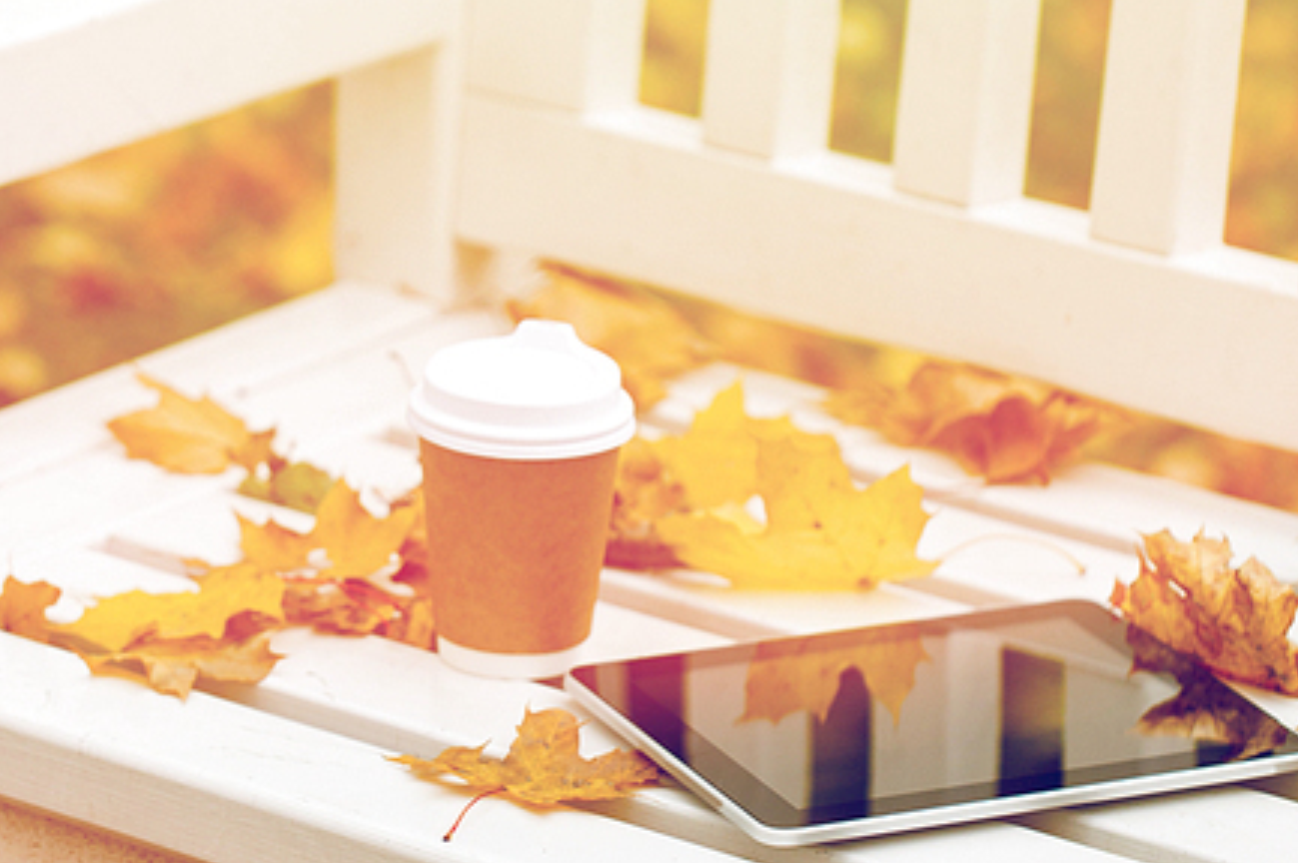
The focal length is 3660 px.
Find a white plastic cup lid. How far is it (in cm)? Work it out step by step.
Position in the image: (523, 397)
Opposite edges: (412, 397), (628, 397)
Span in pixels = 628 - 412 = 216 px
Real span ~ 7.6 cm
Distance from the camera = focal length * real span / span in pixels = 3660 * 7.6 / 216 = 128.8 cm
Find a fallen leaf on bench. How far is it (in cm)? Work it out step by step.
Position in the image: (786, 501)
Opposite edges: (622, 480), (918, 534)
Span in pixels = sqrt((918 - 622)**2 + (534 - 480)**2) = 301 px
Real span ~ 11.7 cm
Distance from the camera = focal length * real span / span in pixels = 3660 * 11.7 / 301 = 142.3 cm
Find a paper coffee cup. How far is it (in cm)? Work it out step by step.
Position in the image: (520, 492)
Opposite edges: (508, 672), (532, 319)
Span in pixels = sqrt((532 - 508)**2 + (672 - 319)**2) = 354 px
Real span ~ 12.5 cm
Distance from the camera = focal length * real span / span in pixels = 3660 * 12.5 / 354 = 129.2 cm
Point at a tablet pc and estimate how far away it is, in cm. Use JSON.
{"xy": [933, 723], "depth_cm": 127.9}
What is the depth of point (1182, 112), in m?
1.532
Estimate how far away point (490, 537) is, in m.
1.294
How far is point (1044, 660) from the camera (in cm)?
133.7
